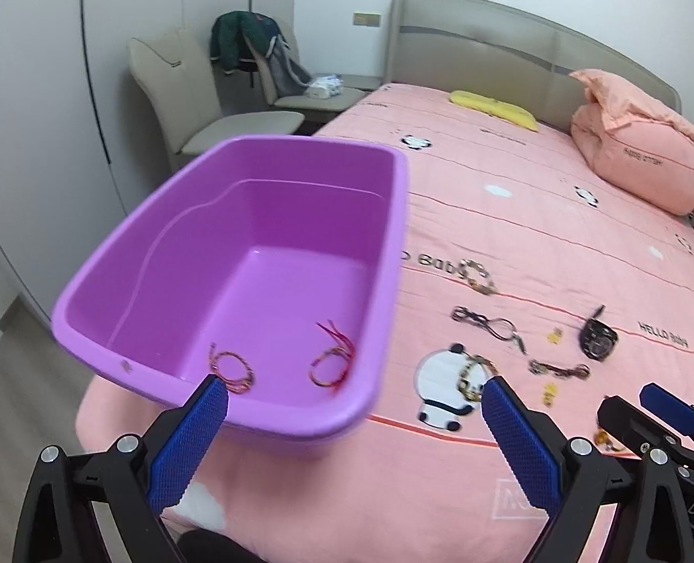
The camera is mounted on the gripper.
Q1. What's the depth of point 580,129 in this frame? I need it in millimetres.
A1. 1186 millimetres

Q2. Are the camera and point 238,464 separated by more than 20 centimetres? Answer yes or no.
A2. yes

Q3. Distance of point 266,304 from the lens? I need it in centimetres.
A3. 42 centimetres

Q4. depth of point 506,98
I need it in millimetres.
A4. 1377 millimetres

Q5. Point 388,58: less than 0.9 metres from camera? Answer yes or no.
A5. no

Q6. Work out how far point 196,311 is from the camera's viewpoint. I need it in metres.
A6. 0.37 metres

